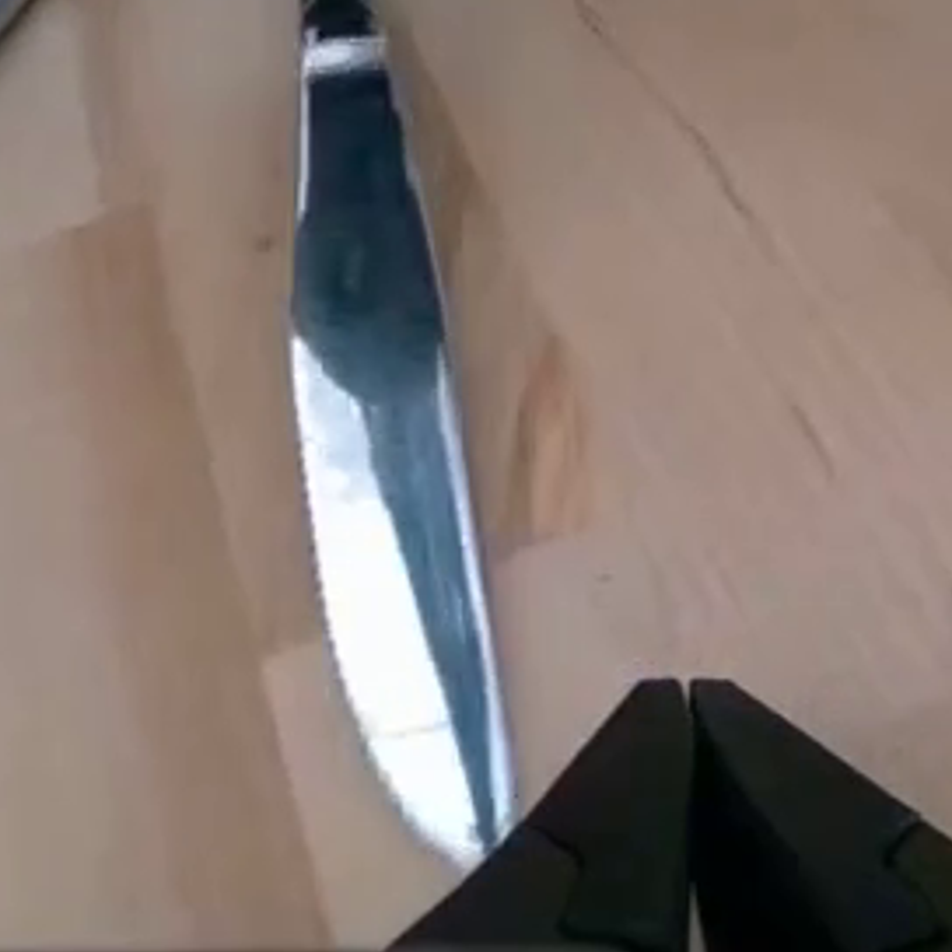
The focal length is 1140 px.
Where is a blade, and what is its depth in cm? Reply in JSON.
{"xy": [383, 428], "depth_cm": 13.8}
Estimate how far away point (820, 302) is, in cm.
14.4
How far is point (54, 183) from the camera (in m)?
0.17
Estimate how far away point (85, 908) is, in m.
0.12
